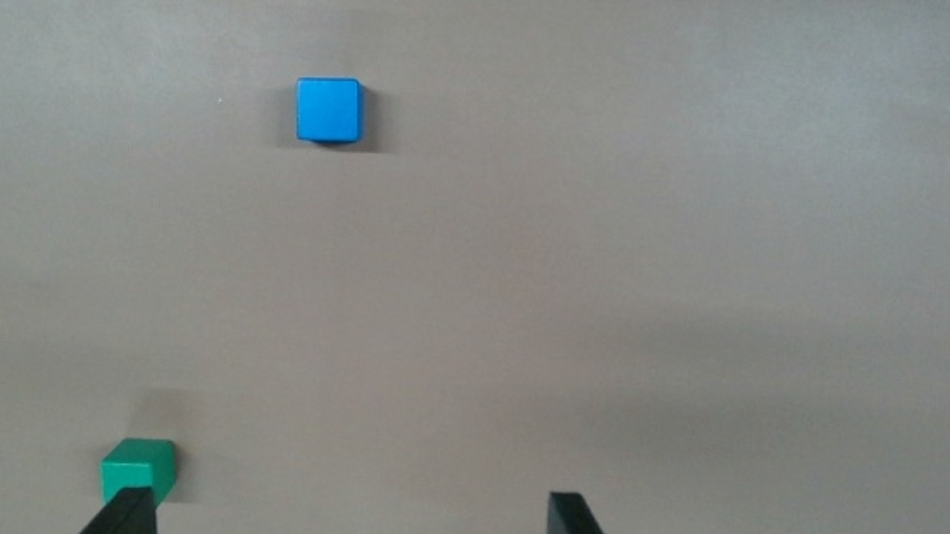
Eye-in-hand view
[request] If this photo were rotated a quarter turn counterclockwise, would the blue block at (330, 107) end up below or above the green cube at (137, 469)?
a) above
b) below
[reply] a
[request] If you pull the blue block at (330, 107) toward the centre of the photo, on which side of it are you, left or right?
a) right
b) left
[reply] a
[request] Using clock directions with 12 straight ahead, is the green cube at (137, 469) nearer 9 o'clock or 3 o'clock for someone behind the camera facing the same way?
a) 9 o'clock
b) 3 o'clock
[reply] a
